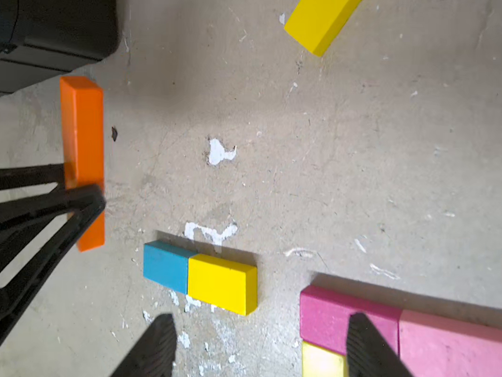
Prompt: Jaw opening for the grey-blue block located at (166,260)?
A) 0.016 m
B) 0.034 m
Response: B

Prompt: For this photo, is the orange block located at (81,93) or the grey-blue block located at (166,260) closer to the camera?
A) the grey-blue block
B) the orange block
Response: B

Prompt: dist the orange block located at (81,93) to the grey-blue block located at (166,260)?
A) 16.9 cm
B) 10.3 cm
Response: A

